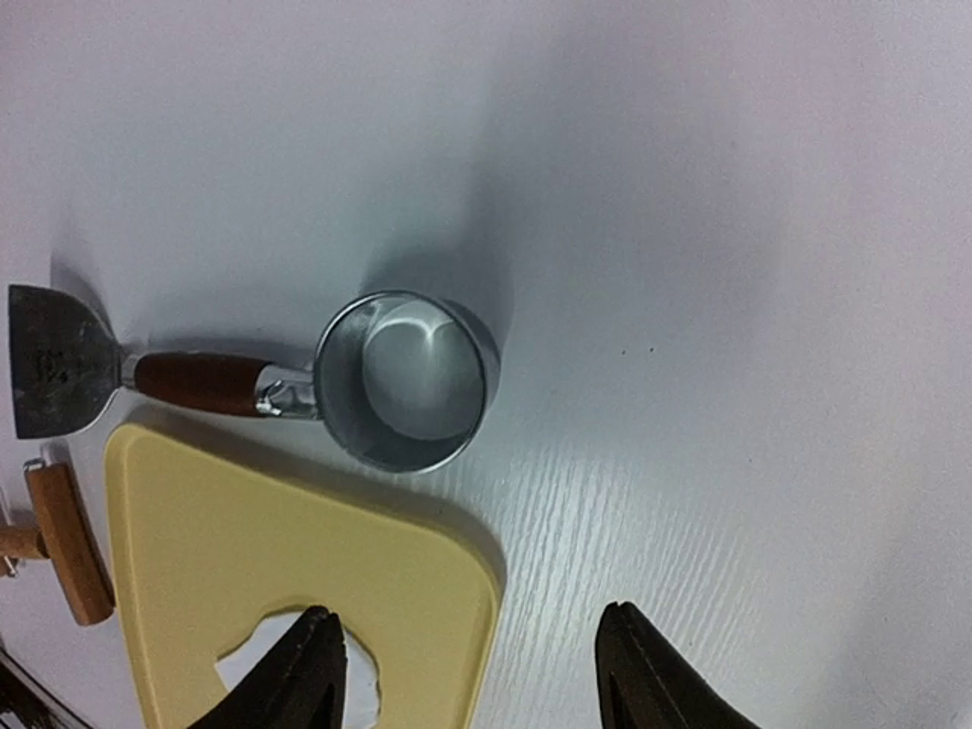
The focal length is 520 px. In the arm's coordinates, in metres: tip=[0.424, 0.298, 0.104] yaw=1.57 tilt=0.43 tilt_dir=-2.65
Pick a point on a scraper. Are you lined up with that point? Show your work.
Scraper: at (61, 365)
Where the gripper would land: (539, 476)
Error right in the picture ≈ -0.259 m
Error up in the picture ≈ 0.042 m
Picture right, in the arm's axes = (cos(yaw), sin(yaw)) = (cos(1.57), sin(1.57)) = (0.001, 1.000)
Picture up, in the arm's axes = (-sin(yaw), cos(yaw)) = (-1.000, 0.001)
Move = error right × picture right + error up × picture up = -0.259 × (0.001, 1.000) + 0.042 × (-1.000, 0.001) = (-0.042, -0.259) m
Target = tip + move = (0.424, 0.298) + (-0.042, -0.259) = (0.382, 0.039) m
Distance to move = √((-0.042)² + (-0.259)²) = 0.262 m
Lined up (within 0.02 m)? 0.262 ≥ 0.02, so no
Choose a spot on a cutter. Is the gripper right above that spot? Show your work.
Cutter: at (407, 380)
Where the gripper would land: (539, 476)
Error right in the picture ≈ -0.052 m
Error up in the picture ≈ 0.036 m
Picture right, in the arm's axes = (cos(yaw), sin(yaw)) = (cos(1.57), sin(1.57)) = (0.001, 1.000)
Picture up, in the arm's axes = (-sin(yaw), cos(yaw)) = (-1.000, 0.001)
Move = error right × picture right + error up × picture up = -0.052 × (0.001, 1.000) + 0.036 × (-1.000, 0.001) = (-0.036, -0.052) m
Target = tip + move = (0.424, 0.298) + (-0.036, -0.052) = (0.388, 0.246) m
Distance to move = √((-0.036)² + (-0.052)²) = 0.063 m
Lined up (within 0.02 m)? 0.063 ≥ 0.02, so no
